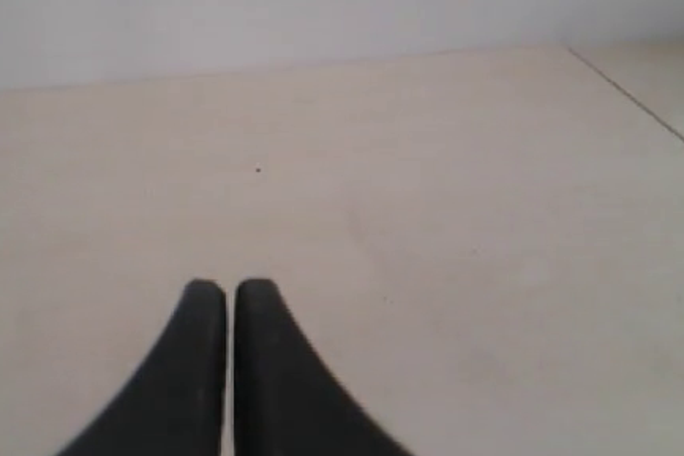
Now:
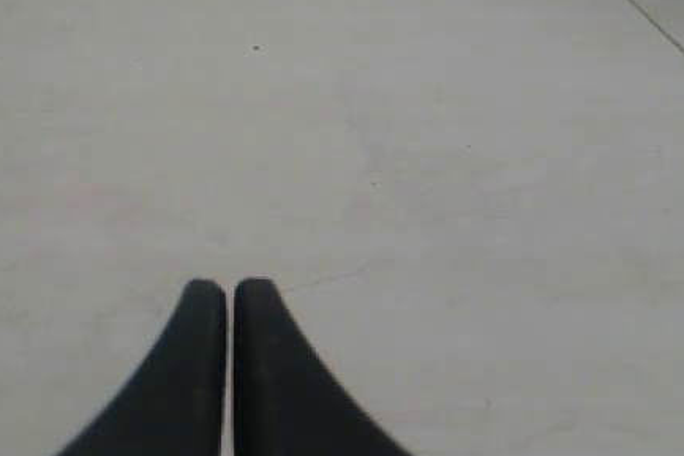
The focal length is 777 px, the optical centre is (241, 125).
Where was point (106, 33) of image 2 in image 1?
[110, 170]
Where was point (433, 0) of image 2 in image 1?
[425, 106]
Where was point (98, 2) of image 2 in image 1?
[101, 139]
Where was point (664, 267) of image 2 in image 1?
out of view
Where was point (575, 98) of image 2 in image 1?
[575, 192]
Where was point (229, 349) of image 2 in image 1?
on the gripper
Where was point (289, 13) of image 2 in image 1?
[286, 132]
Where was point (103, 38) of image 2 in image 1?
[107, 175]
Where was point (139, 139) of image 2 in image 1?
[147, 276]
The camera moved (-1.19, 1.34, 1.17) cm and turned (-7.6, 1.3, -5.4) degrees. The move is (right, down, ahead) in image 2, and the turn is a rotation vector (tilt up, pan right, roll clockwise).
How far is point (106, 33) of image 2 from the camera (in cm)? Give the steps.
Same point in image 1: (110, 170)
Lens distortion: small
With the camera's turn undone = (110, 170) rotated by (7.6, -1.3, 5.4) degrees = (93, 53)
Shift in y = 53 − 33 = 20 px
Pixels from centre = 53 − 125 = -72 px
Depth = (focal length × move down − pixels from centre × move ahead) ÷ shift = (777 × 1.34 − (-72) × 1.17) ÷ 20 = (1041.18 − (-84.24)) ÷ 20 = 1125.42 ÷ 20 = 56.3 cm
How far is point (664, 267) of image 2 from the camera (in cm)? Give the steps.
Same point in image 1: out of view, so can't triangulate
Estimated depth ≈ 38.8 cm
